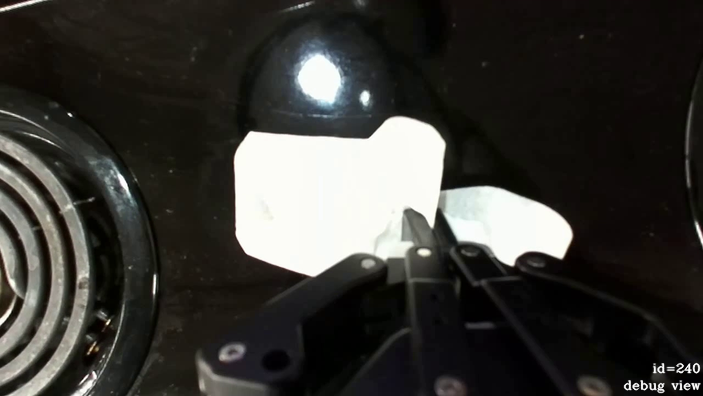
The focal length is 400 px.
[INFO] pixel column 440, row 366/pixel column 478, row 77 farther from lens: Pixel column 478, row 77.
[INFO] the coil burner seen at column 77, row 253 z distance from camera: 182 millimetres.
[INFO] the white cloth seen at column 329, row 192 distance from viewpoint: 173 millimetres.
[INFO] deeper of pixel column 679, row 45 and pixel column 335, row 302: Pixel column 679, row 45.
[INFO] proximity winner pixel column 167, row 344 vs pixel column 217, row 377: Pixel column 217, row 377.
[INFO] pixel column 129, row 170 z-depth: 192 millimetres.
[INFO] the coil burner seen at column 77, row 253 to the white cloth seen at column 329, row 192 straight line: 118 millimetres.
